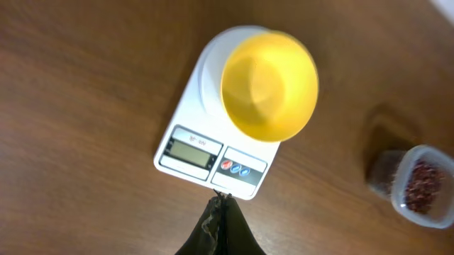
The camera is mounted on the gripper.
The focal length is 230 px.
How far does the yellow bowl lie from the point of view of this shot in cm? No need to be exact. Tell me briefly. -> Roughly 29 centimeters.
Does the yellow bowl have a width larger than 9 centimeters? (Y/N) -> Y
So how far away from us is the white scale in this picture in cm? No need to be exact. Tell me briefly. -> Roughly 30 centimeters from the viewpoint.
